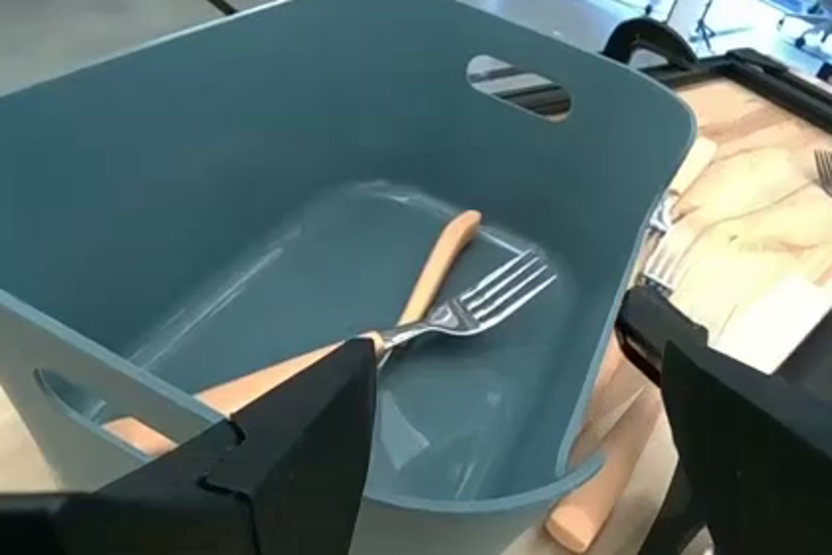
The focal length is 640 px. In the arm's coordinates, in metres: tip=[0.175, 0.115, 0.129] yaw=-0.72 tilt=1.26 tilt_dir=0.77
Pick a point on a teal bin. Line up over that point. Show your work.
Teal bin: at (298, 270)
Going straight down, the gripper lands: below the image
Offset right in the image ≈ -0.059 m
Offset up in the image ≈ 0.166 m
Image right, in the arm's axes = (cos(yaw), sin(yaw)) = (cos(-0.72), sin(-0.72)) = (0.752, -0.659)
Image up, in the arm's axes = (-sin(yaw), cos(yaw)) = (0.659, 0.752)
Move = offset right × image right + offset up × image up = -0.059 × (0.752, -0.659) + 0.166 × (0.659, 0.752) = (0.065, 0.164) m
Target = tip + move = (0.175, 0.115) + (0.065, 0.164) = (0.240, 0.279) m
Length of the move = √(0.065² + 0.164²) = 0.176 m
Lined up already (within 0.02 m)? 0.176 ≥ 0.02, so no
